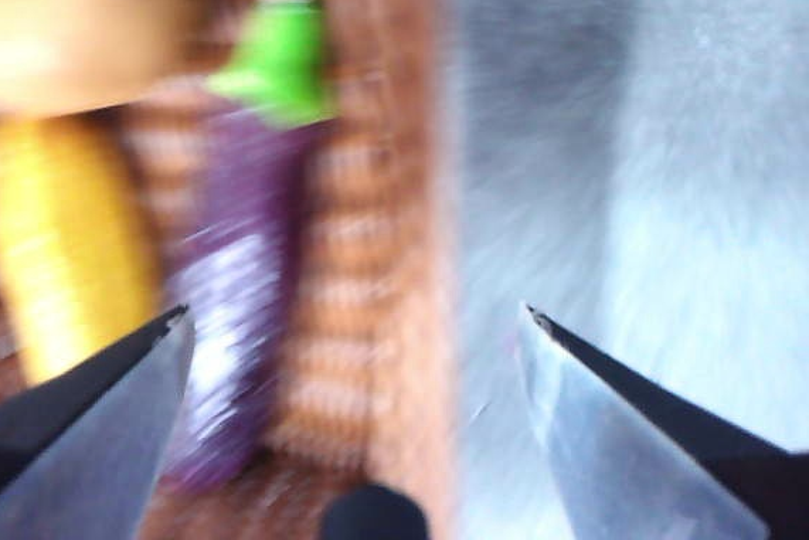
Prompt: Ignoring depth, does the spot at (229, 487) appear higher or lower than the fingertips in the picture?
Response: lower

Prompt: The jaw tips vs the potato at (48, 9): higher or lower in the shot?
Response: lower

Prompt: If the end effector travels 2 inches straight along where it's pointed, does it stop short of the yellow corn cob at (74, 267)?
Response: yes

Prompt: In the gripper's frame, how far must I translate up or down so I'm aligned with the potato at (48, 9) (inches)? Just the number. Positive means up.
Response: 2.4

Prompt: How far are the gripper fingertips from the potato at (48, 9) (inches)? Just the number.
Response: 3.9

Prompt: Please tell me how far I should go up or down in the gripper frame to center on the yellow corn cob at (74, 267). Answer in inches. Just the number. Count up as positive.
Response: -0.9

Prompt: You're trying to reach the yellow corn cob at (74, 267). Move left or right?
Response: left

